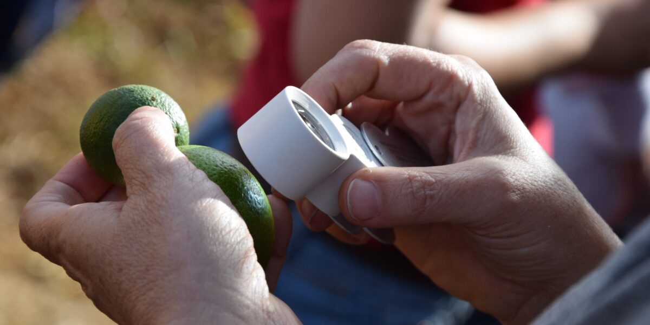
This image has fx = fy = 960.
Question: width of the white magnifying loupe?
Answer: approx. 3.0 centimeters

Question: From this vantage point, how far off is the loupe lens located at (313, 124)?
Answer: approx. 34.2 centimeters

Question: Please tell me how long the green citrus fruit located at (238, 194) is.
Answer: approx. 4.4 centimeters

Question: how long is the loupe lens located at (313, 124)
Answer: approx. 2.3 centimeters

